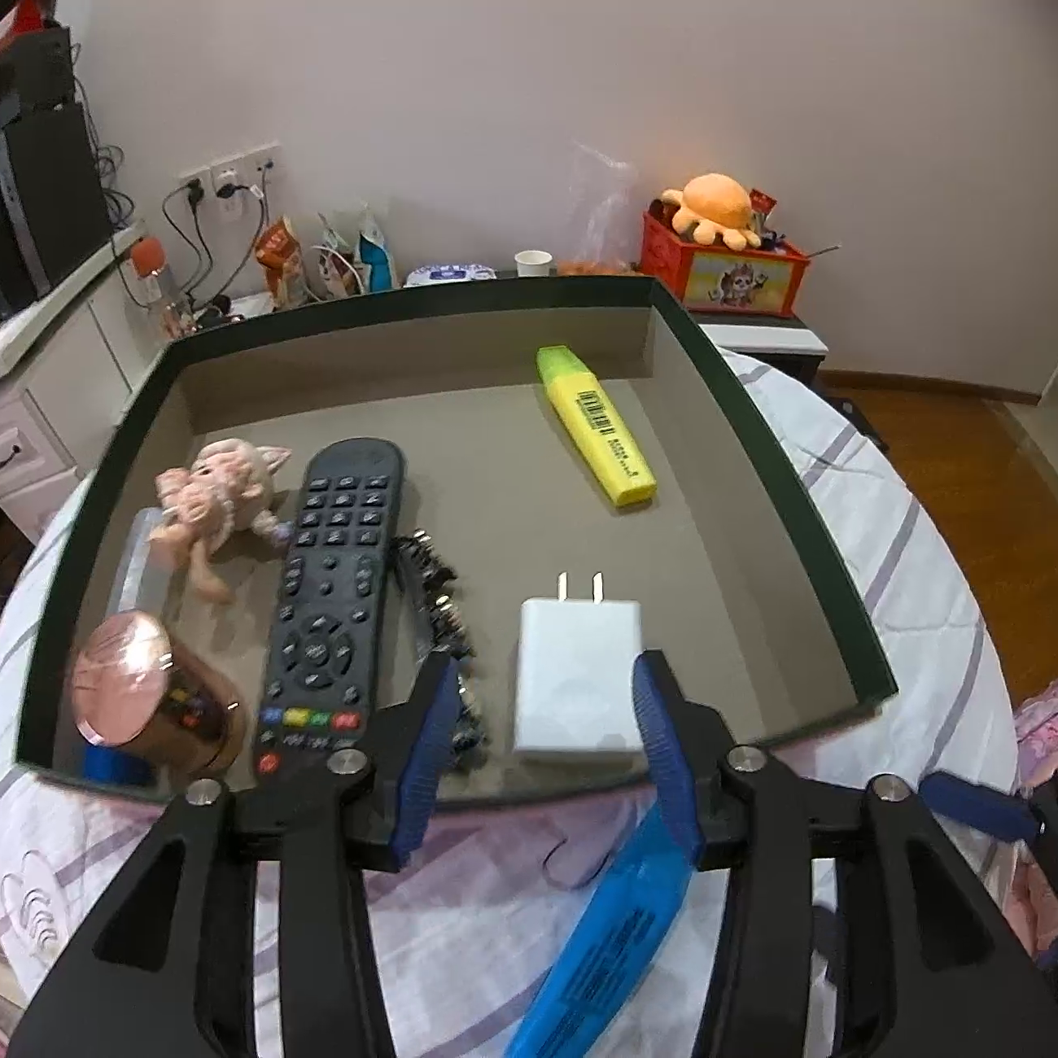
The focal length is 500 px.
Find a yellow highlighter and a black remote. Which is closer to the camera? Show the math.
Yellow highlighter: at (598, 424), depth ≈ 22.5 cm
Black remote: at (334, 587), depth ≈ 17.1 cm
Comparison: 17.1 < 22.5
Answer: black remote
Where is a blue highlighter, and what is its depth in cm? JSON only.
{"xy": [610, 937], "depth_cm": 11.0}
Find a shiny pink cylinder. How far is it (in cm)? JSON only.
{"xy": [138, 684], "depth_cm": 10.7}
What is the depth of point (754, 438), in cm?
17.7
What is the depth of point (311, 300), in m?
0.922
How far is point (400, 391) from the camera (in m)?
0.259
